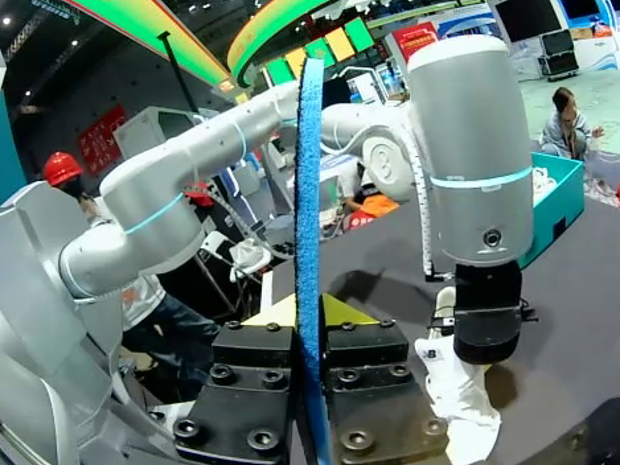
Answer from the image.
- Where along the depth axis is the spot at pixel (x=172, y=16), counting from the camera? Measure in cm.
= 464.5
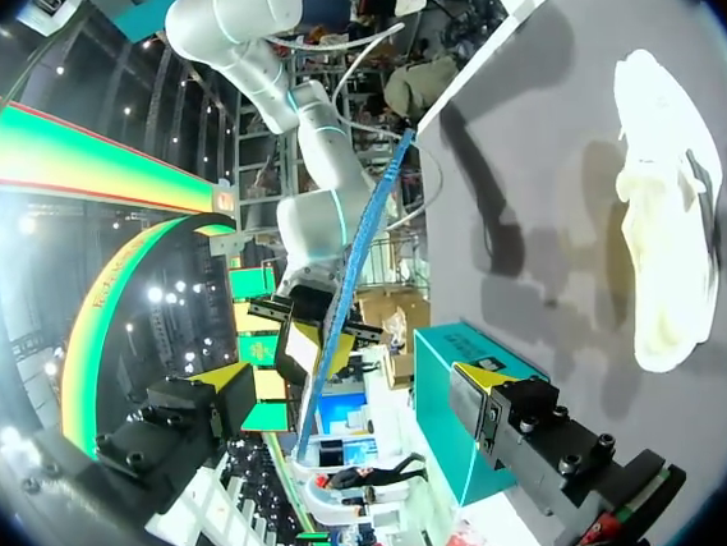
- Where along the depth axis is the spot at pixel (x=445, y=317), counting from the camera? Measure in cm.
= 82.6
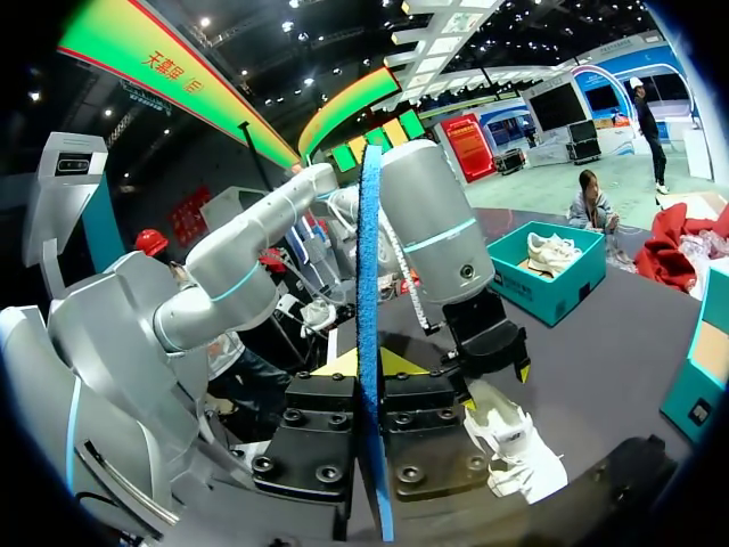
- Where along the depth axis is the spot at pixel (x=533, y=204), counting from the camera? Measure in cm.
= 337.7
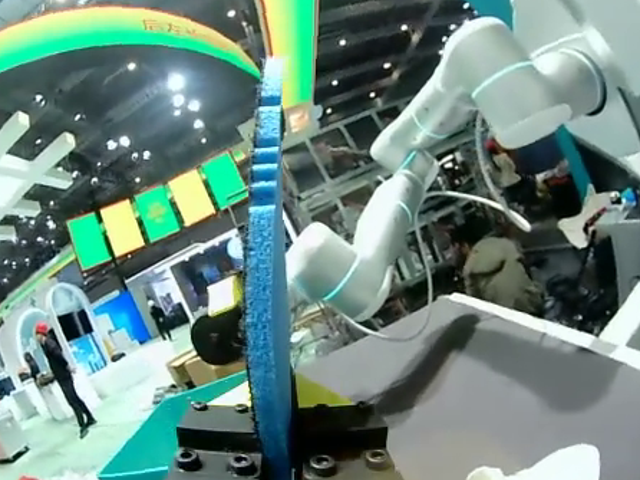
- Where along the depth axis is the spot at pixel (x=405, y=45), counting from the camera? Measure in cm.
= 623.7
